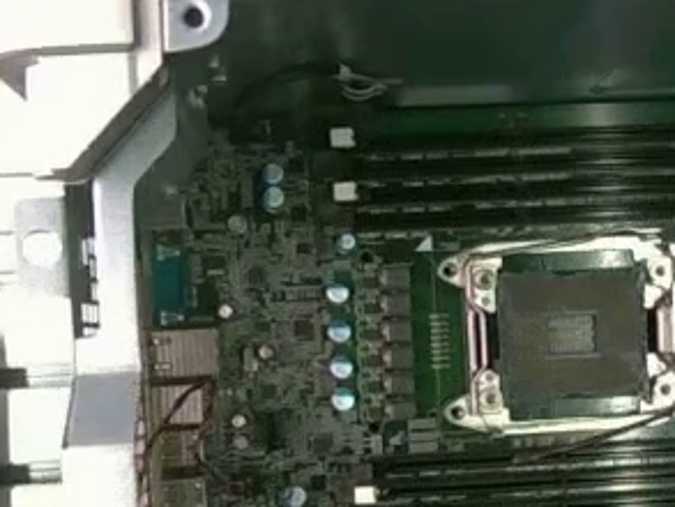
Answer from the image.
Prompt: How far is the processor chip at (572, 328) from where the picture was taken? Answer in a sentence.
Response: I'd estimate 35.6 cm.

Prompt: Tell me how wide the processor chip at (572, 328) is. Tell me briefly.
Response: 5.9 cm wide.

